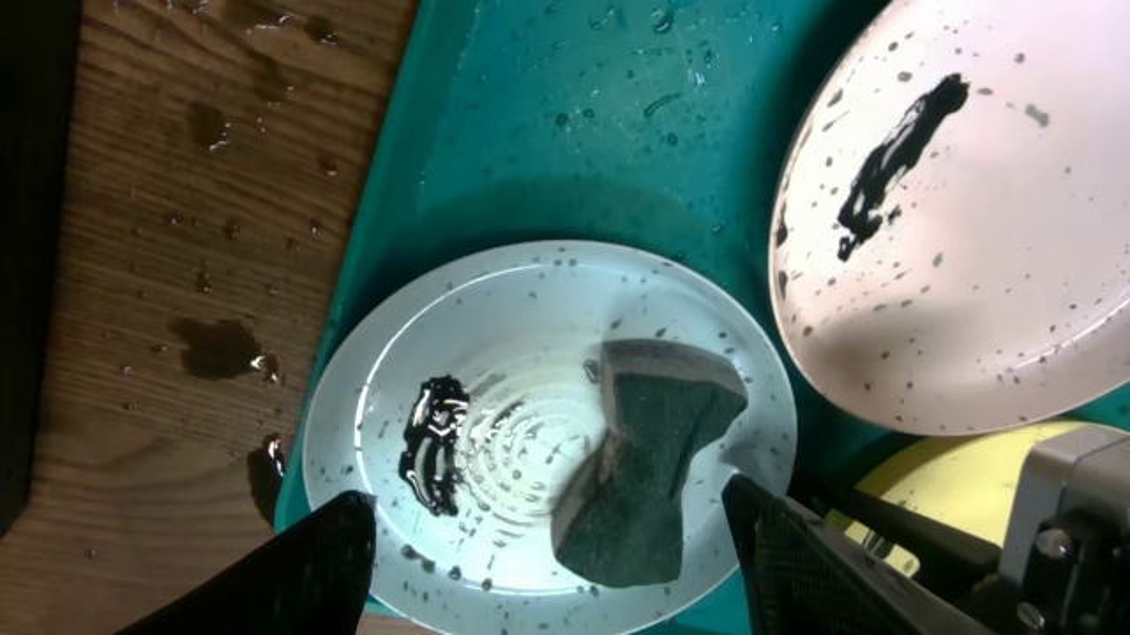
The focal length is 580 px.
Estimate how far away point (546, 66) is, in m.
0.182
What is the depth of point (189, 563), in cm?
24.5
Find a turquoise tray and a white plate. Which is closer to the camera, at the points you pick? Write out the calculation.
Turquoise tray: pixel (594, 117), depth: about 18.9 cm
White plate: pixel (504, 320), depth: about 21.1 cm
Comparison: 18.9 < 21.1
Closer: turquoise tray
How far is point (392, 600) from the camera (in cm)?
23.7
